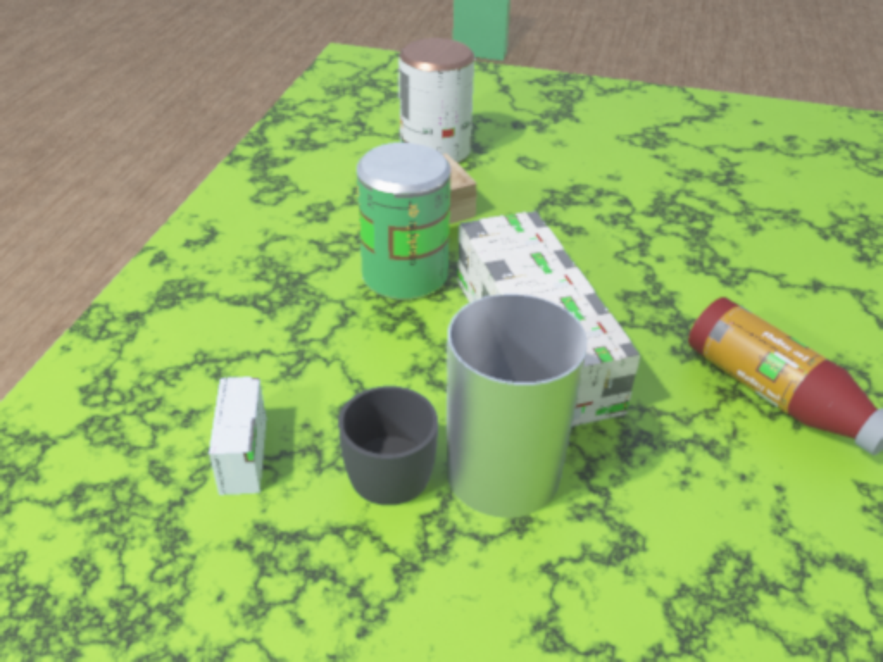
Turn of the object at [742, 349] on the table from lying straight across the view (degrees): 52°
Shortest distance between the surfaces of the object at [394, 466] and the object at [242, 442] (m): 0.05 m
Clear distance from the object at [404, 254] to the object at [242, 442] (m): 0.16 m
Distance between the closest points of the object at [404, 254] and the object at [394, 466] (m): 0.15 m
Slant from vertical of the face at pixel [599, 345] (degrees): 90°
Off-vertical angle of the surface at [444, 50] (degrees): 90°
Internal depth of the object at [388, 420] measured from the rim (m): 0.04 m
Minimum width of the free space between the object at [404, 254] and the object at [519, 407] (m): 0.15 m
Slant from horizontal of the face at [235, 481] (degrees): 90°
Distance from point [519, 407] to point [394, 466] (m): 0.09 m
